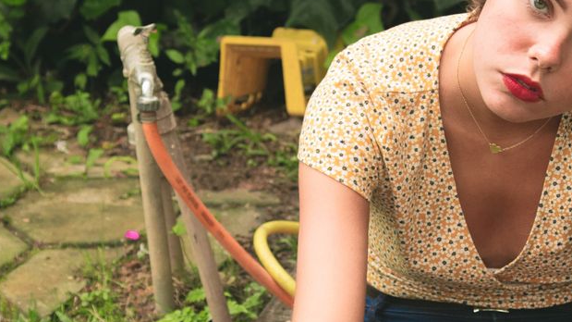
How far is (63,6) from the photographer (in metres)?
4.12

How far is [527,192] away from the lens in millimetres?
1819

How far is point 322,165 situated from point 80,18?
288 cm

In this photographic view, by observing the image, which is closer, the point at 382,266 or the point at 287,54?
the point at 382,266

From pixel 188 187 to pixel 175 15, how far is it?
2057mm

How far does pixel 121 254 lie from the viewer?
3.06 meters

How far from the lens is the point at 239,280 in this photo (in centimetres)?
294

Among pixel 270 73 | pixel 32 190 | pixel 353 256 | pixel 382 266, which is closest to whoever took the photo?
pixel 353 256

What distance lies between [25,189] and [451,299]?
1919 millimetres

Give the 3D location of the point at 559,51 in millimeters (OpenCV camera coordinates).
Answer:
(404, -162, 1592)

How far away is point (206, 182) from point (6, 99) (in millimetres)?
1082

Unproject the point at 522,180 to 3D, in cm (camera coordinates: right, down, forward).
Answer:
(40, 3, 182)

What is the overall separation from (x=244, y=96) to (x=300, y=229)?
8.04 ft

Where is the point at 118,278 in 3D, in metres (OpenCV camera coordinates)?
(-0.44, 0.31, 2.96)

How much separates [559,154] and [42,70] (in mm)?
3008

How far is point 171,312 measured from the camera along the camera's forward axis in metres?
2.77

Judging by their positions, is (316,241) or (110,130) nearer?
(316,241)

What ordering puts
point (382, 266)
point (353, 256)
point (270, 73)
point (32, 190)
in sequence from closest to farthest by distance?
1. point (353, 256)
2. point (382, 266)
3. point (32, 190)
4. point (270, 73)

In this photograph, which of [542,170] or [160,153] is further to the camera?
[160,153]

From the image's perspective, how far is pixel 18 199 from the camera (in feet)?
11.2

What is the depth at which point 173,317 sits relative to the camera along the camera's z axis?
8.96 feet

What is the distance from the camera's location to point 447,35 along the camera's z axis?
70.9 inches

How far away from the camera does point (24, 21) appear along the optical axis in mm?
4249
